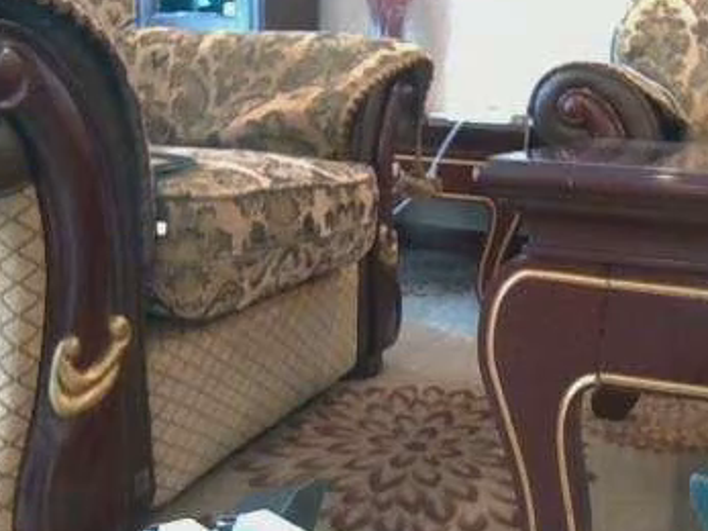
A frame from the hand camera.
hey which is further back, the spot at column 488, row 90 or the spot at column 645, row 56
The spot at column 488, row 90.
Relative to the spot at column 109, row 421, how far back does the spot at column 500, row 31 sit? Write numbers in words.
One hundred ninety-three centimetres.
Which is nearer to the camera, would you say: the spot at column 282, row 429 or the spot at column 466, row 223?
The spot at column 282, row 429.
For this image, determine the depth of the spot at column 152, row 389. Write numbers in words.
One hundred one centimetres.
